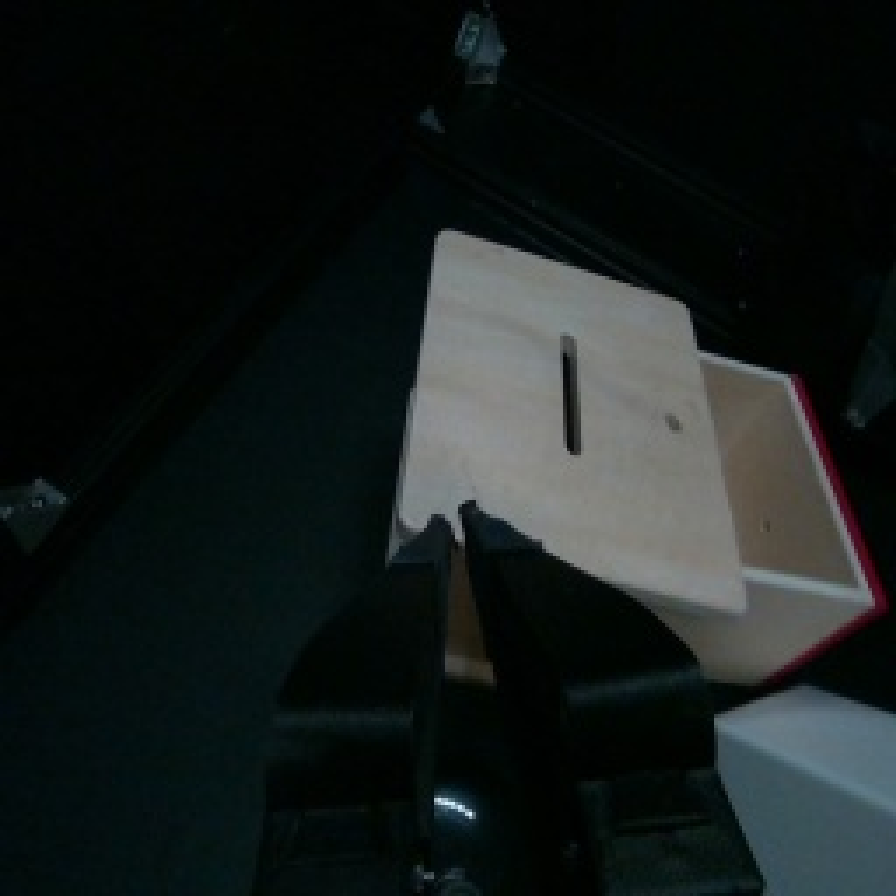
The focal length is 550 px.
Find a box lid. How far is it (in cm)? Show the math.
Position in the image: (565, 404)
Edge pixels: (417, 377), (719, 465)
Size in pixels = sqrt((719 - 417)^2 + (465 - 377)^2) = 315 px
True size: about 13.3 cm
Distance from the camera = focal length * true size / size in pixels = 550 * 13.3 / 315 = 23.2 cm
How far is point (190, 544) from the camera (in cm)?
31.0
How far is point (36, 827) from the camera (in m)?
0.236
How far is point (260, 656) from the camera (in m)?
0.286
